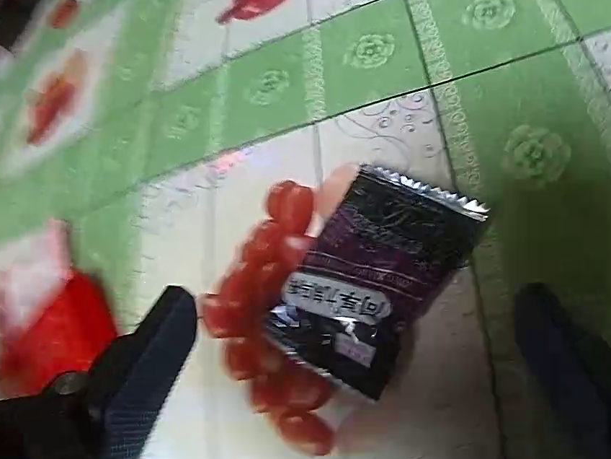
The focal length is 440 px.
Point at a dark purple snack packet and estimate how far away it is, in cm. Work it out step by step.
Position in the image: (399, 236)
Endpoints: (314, 368), (429, 185)
Size in pixels = sqrt((429 - 314)^2 + (368 - 185)^2) = 216 px
Real size ≈ 6.3 cm
Depth = focal length * real size / size in pixels = 440 * 6.3 / 216 = 12.8 cm
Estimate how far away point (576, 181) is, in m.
0.12
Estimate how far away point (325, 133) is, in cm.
16.9
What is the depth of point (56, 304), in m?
0.17
